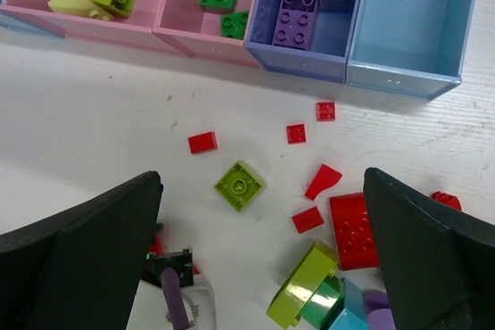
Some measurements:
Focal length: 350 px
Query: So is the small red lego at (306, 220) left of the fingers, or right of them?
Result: Right.
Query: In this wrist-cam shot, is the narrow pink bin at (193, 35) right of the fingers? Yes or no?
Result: No.
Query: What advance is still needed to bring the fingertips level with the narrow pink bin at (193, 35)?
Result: Around 14.2 centimeters.
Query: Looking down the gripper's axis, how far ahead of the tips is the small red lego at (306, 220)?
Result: Around 5.5 centimeters.
